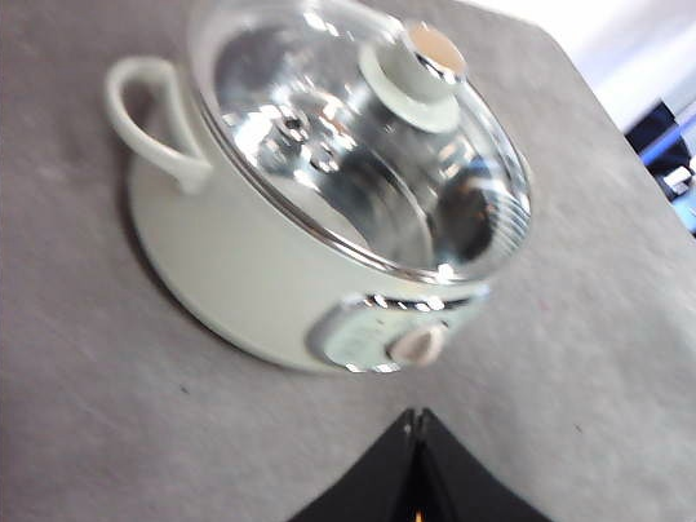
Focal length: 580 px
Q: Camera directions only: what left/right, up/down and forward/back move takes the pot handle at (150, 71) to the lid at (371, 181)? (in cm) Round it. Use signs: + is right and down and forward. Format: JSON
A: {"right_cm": 10, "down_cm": 2, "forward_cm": 17}
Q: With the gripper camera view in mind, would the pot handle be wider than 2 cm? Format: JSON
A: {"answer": true}
